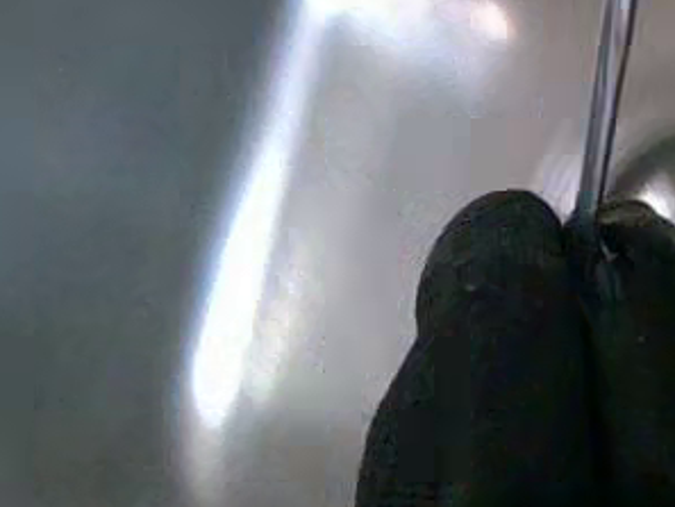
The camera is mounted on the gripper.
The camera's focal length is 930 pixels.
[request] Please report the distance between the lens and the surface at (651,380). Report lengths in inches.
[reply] Roughly 2.5 inches
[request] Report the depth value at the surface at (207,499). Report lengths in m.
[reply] Roughly 0.342 metres
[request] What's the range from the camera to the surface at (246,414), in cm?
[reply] Roughly 35.2 centimetres
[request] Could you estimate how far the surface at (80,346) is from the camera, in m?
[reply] Roughly 0.338 metres
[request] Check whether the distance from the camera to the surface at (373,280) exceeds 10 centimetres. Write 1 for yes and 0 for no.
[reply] 1
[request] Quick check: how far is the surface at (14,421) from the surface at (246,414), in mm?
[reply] Roughly 77 millimetres
